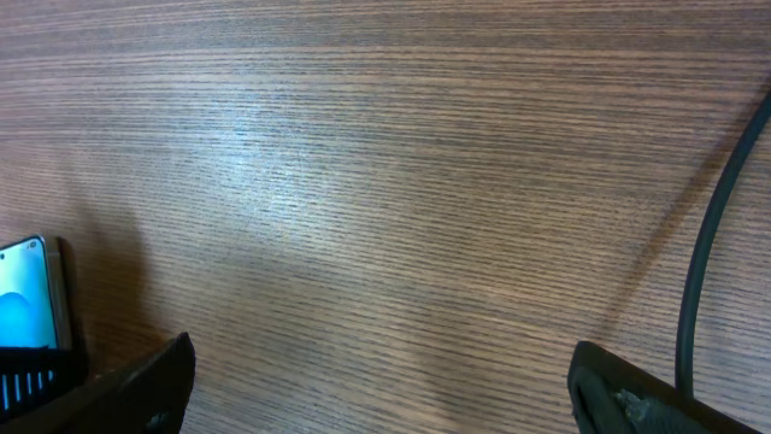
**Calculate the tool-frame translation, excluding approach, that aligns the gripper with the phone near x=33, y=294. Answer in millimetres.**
left 181 mm, down 49 mm

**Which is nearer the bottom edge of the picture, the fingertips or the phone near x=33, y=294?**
the fingertips

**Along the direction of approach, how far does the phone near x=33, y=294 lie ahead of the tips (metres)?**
0.092 m

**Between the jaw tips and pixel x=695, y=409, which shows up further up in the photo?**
the jaw tips

